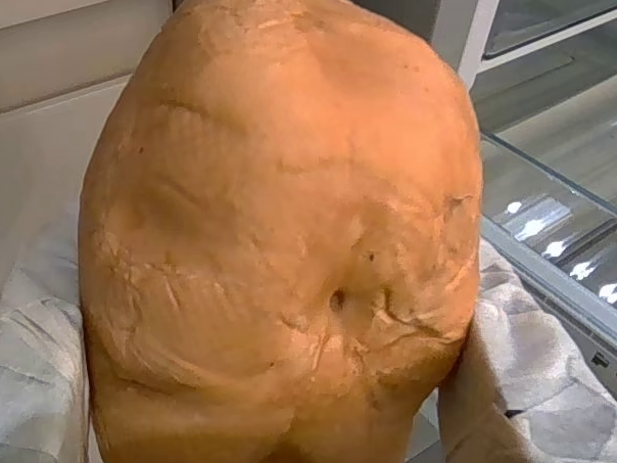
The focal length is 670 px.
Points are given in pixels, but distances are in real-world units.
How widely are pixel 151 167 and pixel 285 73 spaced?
2.4 centimetres

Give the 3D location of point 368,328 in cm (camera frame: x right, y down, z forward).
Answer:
(0.9, 1.5, 10.8)

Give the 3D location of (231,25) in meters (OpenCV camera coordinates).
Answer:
(-0.012, -0.030, 0.098)

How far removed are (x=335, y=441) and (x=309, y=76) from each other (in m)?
0.059

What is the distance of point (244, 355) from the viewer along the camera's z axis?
0.325 feet

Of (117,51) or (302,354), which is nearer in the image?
(302,354)

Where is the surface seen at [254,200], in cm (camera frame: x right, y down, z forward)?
(-0.8, -0.4, 9.4)

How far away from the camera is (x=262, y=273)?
0.317ft

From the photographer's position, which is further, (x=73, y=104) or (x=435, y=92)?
(x=73, y=104)

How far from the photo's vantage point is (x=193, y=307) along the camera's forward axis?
0.097m

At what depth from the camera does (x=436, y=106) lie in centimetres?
10.6

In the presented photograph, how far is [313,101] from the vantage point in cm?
9.7

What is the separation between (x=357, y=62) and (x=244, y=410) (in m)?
0.056

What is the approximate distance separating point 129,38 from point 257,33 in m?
0.165

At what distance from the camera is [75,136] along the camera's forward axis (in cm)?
24.5

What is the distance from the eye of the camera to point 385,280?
0.105m

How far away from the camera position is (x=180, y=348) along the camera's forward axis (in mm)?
98

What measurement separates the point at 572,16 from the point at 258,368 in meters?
0.410

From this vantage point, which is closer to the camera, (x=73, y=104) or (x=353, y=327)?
(x=353, y=327)

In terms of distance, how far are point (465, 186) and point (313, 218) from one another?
2.7 cm

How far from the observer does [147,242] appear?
0.099m
